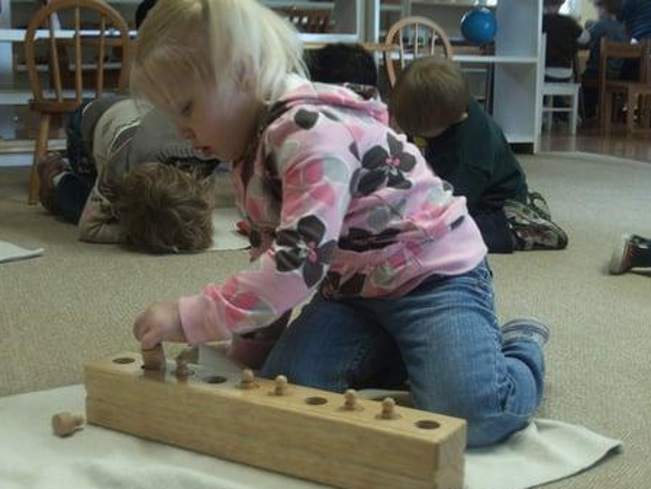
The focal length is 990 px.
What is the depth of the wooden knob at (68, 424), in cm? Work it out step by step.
Edges: (51, 424), (84, 424)
Actual size ~ 3.7 cm
Size in pixels = 84 - 51 = 33 px
Depth = focal length * actual size / size in pixels = 990 * 3.7 / 33 = 111.0 cm
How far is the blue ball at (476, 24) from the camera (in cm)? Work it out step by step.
Edges: (478, 7), (478, 45)
Actual size ~ 18.3 cm
Size in pixels = 45 - 7 = 38 px
Depth = focal length * actual size / size in pixels = 990 * 18.3 / 38 = 476.8 cm
